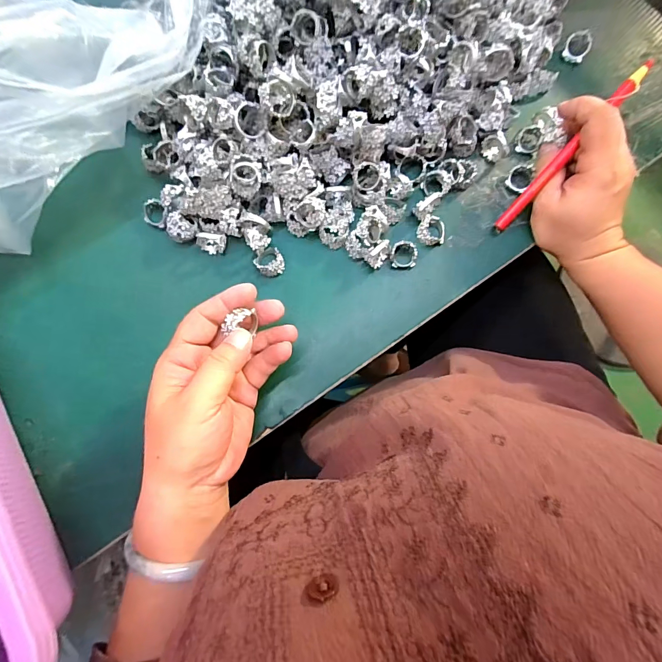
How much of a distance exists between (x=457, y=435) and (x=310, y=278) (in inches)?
7.31

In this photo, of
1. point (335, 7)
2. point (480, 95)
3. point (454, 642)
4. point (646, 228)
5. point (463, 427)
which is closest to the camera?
point (454, 642)

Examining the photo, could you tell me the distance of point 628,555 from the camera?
0.380 feet

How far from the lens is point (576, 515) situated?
0.419ft

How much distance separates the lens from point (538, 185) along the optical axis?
0.302 meters

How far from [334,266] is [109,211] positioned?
19.5 centimetres

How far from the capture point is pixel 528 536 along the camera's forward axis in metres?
0.127

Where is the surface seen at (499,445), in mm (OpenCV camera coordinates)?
(71, 48, 159)

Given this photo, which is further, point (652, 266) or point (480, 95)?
point (480, 95)

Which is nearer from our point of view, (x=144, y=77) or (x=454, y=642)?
(x=454, y=642)

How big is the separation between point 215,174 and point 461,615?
0.304 metres

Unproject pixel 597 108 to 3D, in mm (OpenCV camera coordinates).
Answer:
(186, -156, 265)

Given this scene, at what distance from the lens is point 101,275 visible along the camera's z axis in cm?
31.2

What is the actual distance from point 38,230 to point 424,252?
0.318m

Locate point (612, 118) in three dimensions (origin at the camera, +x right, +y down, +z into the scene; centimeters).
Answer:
(19.6, -14.8, 26.4)

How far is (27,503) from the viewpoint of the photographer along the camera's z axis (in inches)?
9.85

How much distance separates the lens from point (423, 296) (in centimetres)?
31.5

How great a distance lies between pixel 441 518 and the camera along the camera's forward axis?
146 millimetres

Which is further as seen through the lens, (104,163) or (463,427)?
(104,163)

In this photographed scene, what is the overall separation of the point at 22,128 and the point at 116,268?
111mm

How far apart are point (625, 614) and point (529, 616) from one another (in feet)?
0.082

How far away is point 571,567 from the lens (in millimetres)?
118

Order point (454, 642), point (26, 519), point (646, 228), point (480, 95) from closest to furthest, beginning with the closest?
1. point (454, 642)
2. point (26, 519)
3. point (480, 95)
4. point (646, 228)
